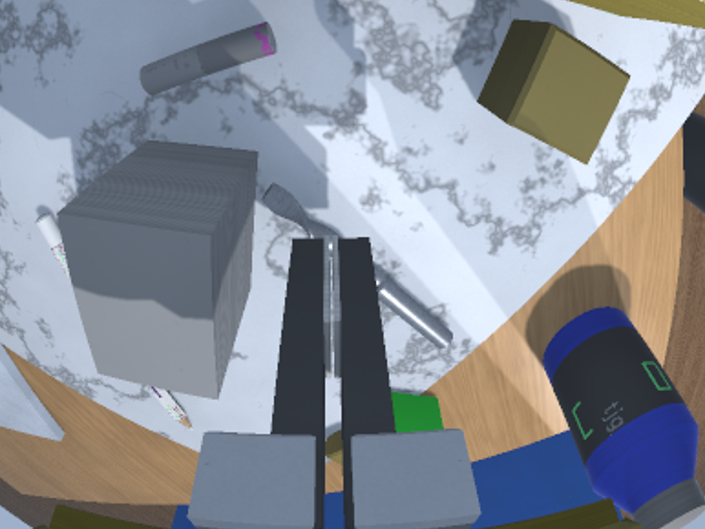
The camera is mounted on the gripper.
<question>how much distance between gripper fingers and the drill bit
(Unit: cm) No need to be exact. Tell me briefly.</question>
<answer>4 centimeters, roughly.</answer>
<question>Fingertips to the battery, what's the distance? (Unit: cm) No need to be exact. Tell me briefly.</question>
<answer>It measures 7 centimeters.</answer>
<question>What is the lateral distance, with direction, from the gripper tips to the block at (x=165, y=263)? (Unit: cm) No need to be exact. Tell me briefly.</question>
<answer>It comes to 4 centimeters to the left.</answer>
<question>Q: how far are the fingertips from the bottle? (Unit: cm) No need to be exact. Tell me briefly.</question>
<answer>I'd put it at 13 centimeters.</answer>
